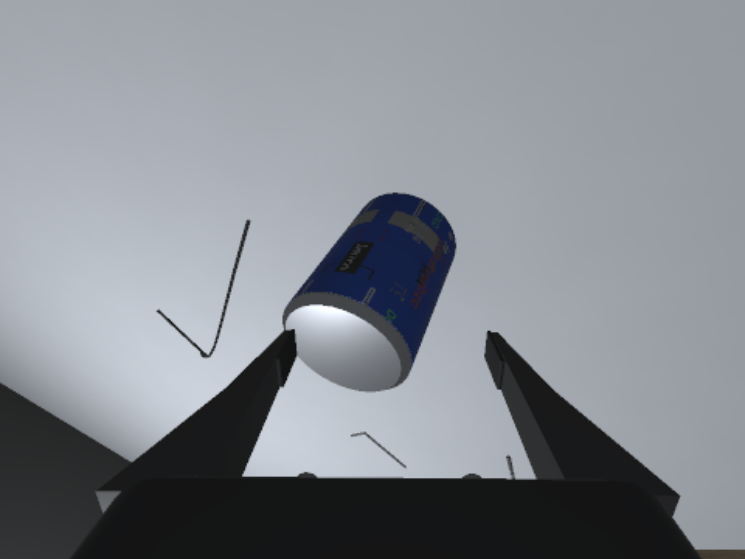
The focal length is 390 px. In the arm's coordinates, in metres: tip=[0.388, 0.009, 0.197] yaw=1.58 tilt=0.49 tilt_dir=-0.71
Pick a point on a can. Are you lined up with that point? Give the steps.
Can: pixel (374, 294)
Spot straight below the gripper: (455, 202)
Error right in the picture ≈ -0.018 m
Error up in the picture ≈ -0.001 m
Picture right, in the arm's axes = (cos(yaw), sin(yaw)) = (cos(1.58), sin(1.58)) = (-0.009, 1.000)
Picture up, in the arm's axes = (-sin(yaw), cos(yaw)) = (-1.000, -0.009)
Move = error right × picture right + error up × picture up = -0.018 × (-0.009, 1.000) + (-0.001) × (-1.000, -0.009) = (0.001, -0.018) m
Goal = tip + move = (0.388, 0.009) + (0.001, -0.018) = (0.389, -0.009) m
Length of the move = √(0.001² + (-0.018)²) = 0.018 m
Lined up (within 0.02 m)? 0.018 < 0.02, so yes
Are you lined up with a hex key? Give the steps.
Hex key: pixel (379, 446)
Spot straight below the gripper: (455, 202)
Error right in the picture ≈ -0.055 m
Error up in the picture ≈ -0.370 m
Picture right, in the arm's axes = (cos(yaw), sin(yaw)) = (cos(1.58), sin(1.58)) = (-0.009, 1.000)
Picture up, in the arm's axes = (-sin(yaw), cos(yaw)) = (-1.000, -0.009)
Move = error right × picture right + error up × picture up = -0.055 × (-0.009, 1.000) + (-0.370) × (-1.000, -0.009) = (0.370, -0.052) m
Goal = tip + move = (0.388, 0.009) + (0.370, -0.052) = (0.758, -0.043) m
Length of the move = √(0.370² + (-0.052)²) = 0.374 m
Lined up (within 0.02 m)? 0.374 ≥ 0.02, so no
